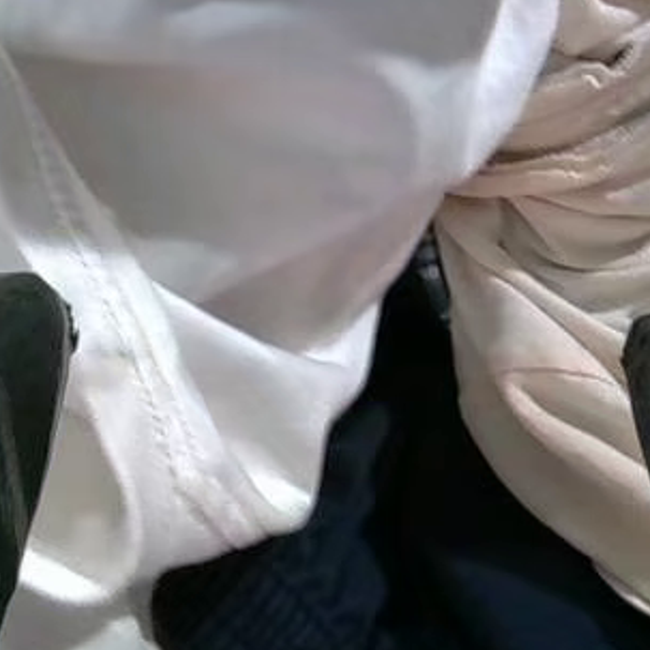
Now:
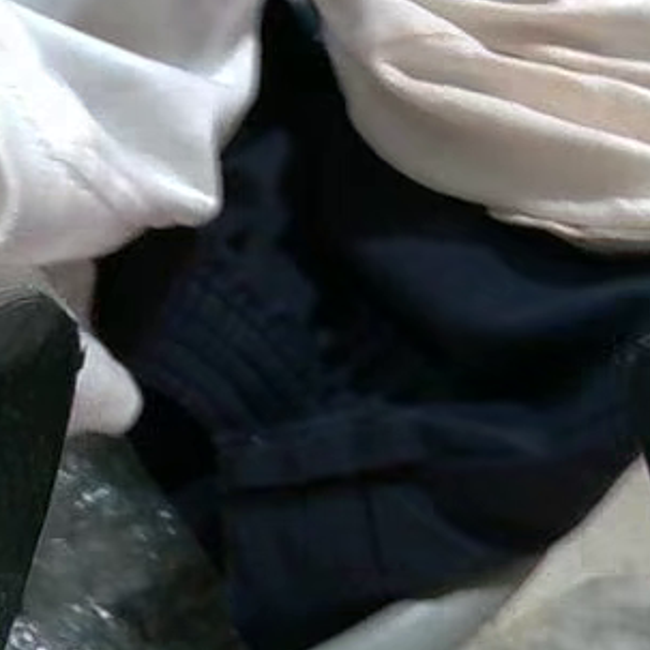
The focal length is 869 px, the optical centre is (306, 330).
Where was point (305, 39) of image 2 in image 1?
[430, 315]
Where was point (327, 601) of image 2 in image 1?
out of view
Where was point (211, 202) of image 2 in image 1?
[306, 503]
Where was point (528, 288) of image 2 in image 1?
out of view
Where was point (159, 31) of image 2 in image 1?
[294, 318]
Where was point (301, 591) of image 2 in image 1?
out of view
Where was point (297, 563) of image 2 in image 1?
out of view
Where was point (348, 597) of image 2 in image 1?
out of view
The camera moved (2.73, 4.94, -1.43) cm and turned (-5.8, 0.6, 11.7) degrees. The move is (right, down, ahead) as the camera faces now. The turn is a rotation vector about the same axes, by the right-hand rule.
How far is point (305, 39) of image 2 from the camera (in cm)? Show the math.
Match in image 1: (430, 315)
Lens distortion: small
With the camera's turn undone = (430, 315) rotated by (5.8, -0.6, -11.7) degrees = (407, 203)
Shift in y = 203 − 39 = 164 px
Pixels from centre = 203 − 330 = -127 px
Depth = (focal length × move down − pixels from centre × move ahead) / shift = (869 × 4.94 − (-127) × (-1.43)) / 164 = (4292.86 − 181.61) / 164 = 4111.25 / 164 = 25.1 cm
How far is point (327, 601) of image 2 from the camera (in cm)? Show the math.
Match in image 1: out of view, so can't triangulate
Depth by eye ≈ 19.0 cm
